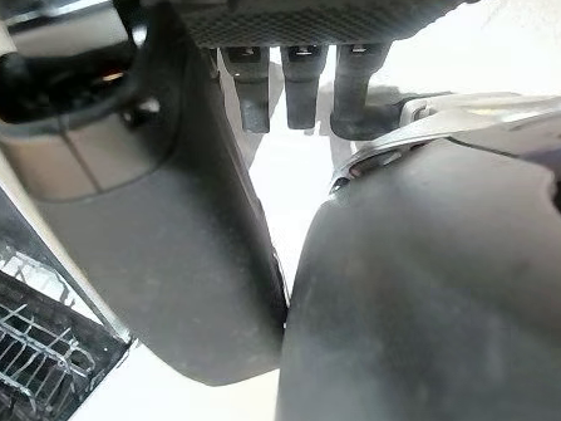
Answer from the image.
<question>what is distance of pixel x=40, y=194 to the camera
I need it in m. Number only.</question>
<answer>0.047</answer>
<question>What's the camera depth reading for pixel x=201, y=213, in m? Number only.</question>
<answer>0.055</answer>
<question>distance camera pixel x=412, y=199
I need it in m. Number only.</question>
<answer>0.089</answer>
<question>How far off is pixel x=443, y=293 from whoever took this picture, in m? Number only.</question>
<answer>0.062</answer>
<question>Quick one: depth of pixel x=403, y=279, in m? Number only.</question>
<answer>0.069</answer>
